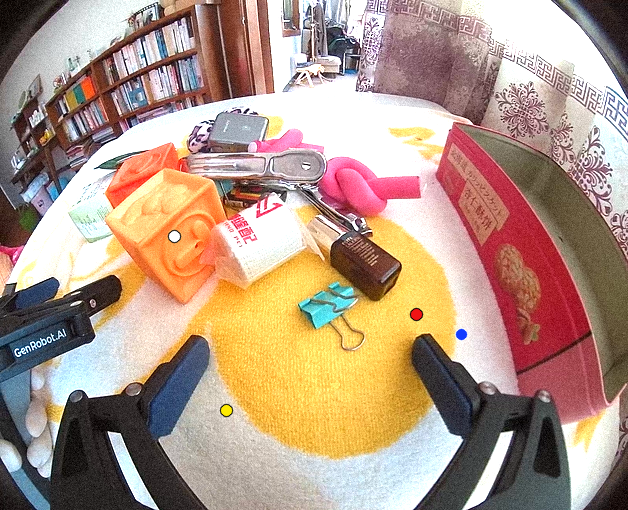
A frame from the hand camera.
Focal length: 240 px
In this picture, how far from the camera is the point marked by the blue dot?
4.5 in
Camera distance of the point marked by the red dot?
4.8 in
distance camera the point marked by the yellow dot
3.8 in
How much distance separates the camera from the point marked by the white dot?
4.3 in
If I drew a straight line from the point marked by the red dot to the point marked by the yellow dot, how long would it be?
4.4 in
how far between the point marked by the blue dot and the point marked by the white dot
6.5 in
